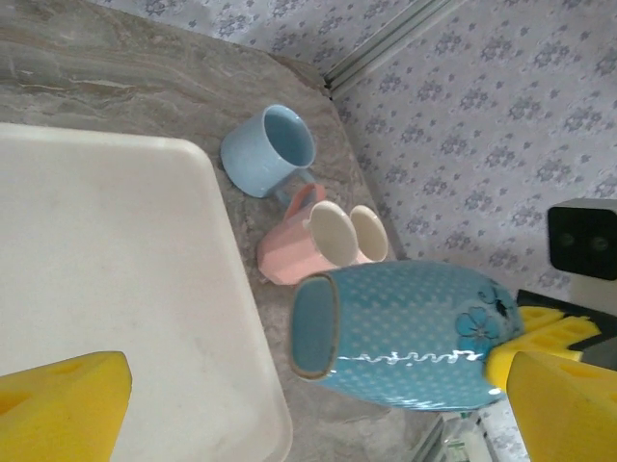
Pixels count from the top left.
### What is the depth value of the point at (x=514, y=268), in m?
0.684 metres

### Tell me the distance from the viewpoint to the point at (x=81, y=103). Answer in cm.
38.9 centimetres

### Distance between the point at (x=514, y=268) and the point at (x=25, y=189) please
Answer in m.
0.720 metres

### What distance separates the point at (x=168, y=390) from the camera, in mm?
352 millimetres

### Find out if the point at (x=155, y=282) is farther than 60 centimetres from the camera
No

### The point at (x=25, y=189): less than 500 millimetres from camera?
Yes

